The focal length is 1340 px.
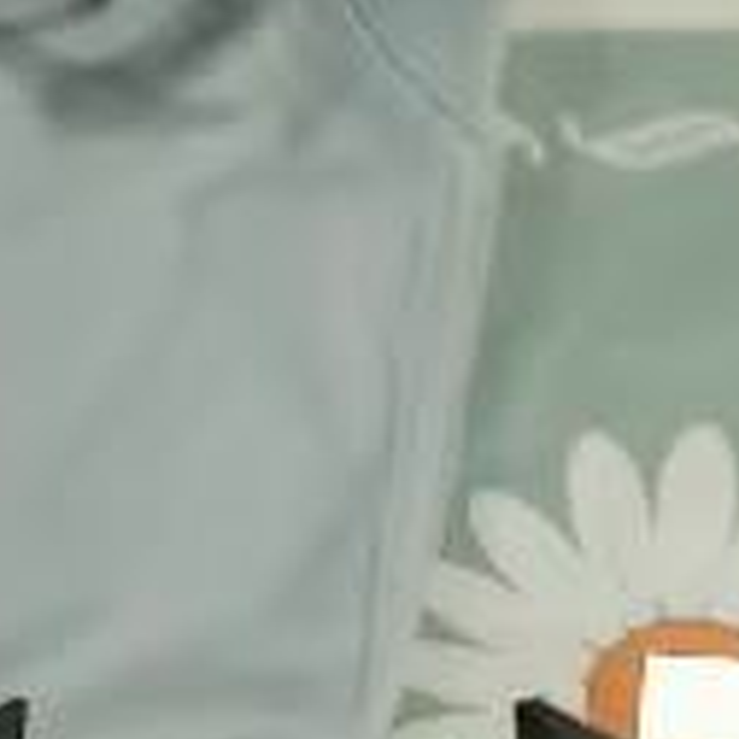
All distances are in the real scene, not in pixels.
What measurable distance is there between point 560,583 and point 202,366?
0.265ft

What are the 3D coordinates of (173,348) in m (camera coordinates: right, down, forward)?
(-0.037, -0.004, 0.252)

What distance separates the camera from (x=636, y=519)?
0.837 ft

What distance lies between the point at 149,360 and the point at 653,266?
0.093 meters

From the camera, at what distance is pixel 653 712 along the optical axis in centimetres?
26.9

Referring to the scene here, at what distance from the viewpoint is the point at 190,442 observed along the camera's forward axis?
0.259 m

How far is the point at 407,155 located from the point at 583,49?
0.033 metres

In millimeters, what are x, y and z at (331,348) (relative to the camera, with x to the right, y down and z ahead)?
(-7, -4, 249)

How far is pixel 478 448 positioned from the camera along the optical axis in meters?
0.253

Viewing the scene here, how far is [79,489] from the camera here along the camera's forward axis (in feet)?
0.865

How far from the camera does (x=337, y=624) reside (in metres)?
0.270

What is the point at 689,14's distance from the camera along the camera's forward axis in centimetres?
22.4

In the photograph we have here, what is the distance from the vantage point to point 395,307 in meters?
0.245

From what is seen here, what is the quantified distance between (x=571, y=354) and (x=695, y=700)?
0.077m

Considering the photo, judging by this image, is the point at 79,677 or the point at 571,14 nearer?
the point at 571,14

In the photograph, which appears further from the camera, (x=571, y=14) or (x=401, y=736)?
(x=401, y=736)

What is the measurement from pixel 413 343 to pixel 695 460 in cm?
5.5

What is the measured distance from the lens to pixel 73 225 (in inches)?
9.67

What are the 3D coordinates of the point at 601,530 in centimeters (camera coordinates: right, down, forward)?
(4.4, 3.1, 25.7)

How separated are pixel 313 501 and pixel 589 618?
5.8cm
